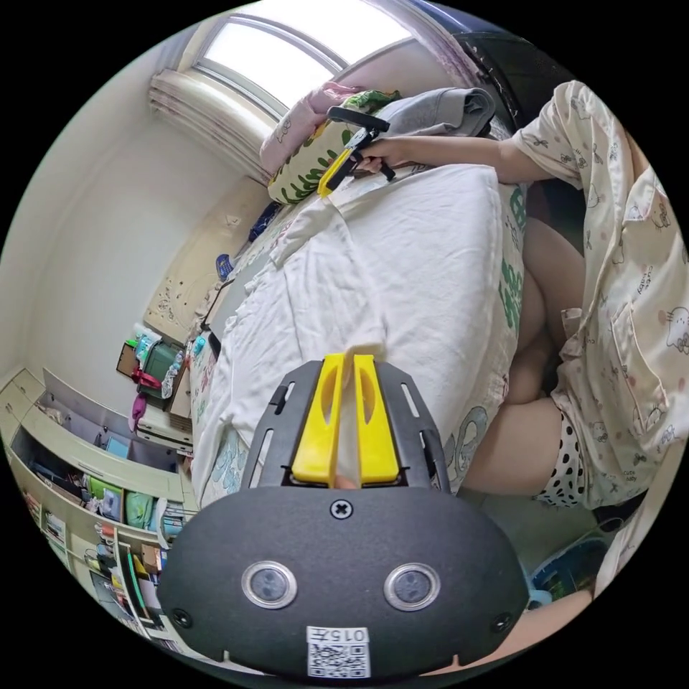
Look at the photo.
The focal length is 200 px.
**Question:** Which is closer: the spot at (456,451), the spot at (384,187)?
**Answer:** spot at (456,451)

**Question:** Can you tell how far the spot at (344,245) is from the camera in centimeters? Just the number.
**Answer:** 43.7

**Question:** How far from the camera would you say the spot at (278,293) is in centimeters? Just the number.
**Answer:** 57.1

